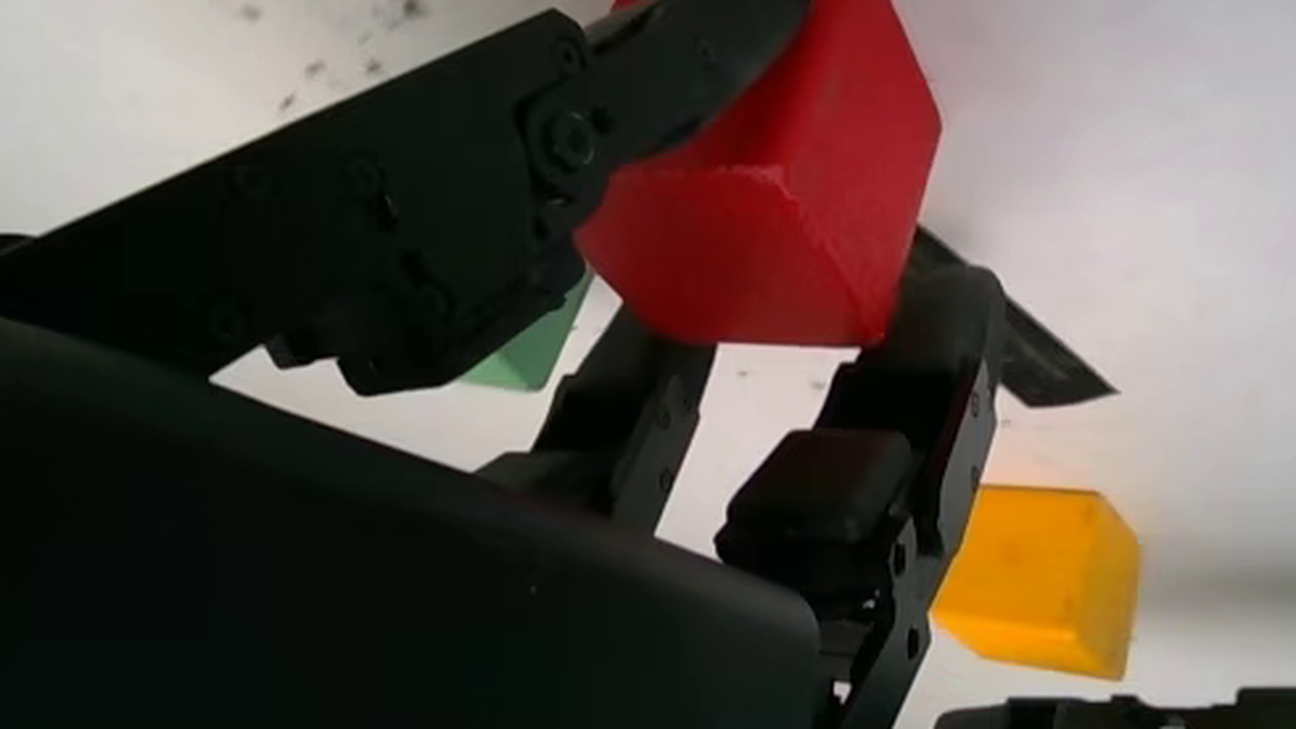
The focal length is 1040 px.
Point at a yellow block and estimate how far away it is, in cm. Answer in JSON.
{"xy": [1041, 585], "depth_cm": 31.3}
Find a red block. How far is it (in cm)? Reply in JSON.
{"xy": [795, 149], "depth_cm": 12.5}
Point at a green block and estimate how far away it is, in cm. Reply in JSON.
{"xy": [523, 365], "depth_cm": 24.6}
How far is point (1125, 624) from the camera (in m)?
0.324
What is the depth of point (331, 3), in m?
0.220
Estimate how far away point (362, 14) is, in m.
0.219
